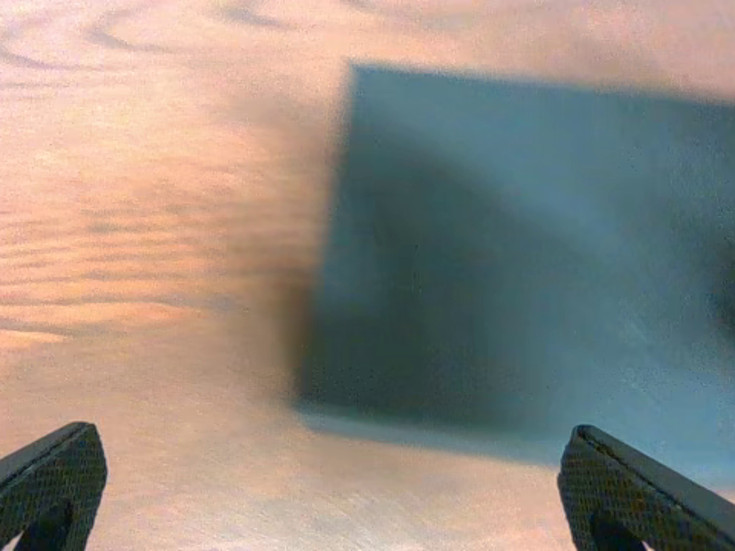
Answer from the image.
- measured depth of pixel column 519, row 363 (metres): 0.20
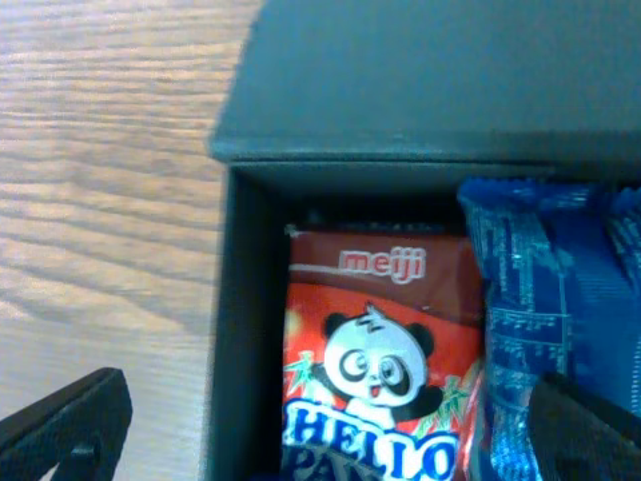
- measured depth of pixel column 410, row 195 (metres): 0.12
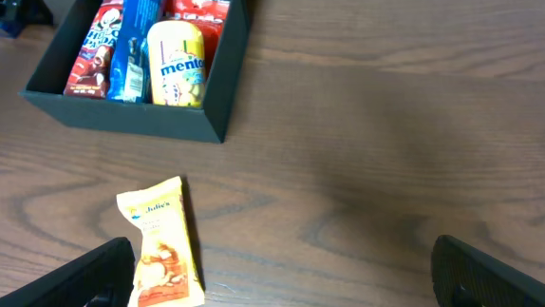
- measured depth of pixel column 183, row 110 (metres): 0.29
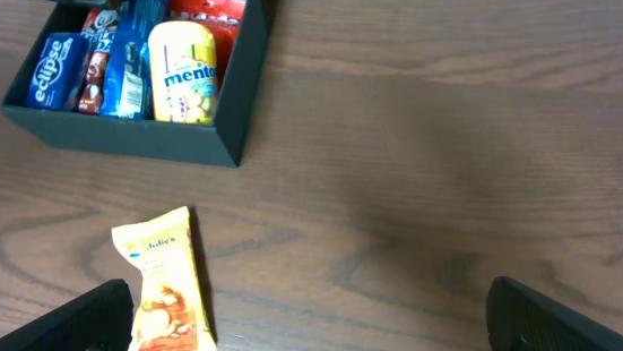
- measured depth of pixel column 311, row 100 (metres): 0.39
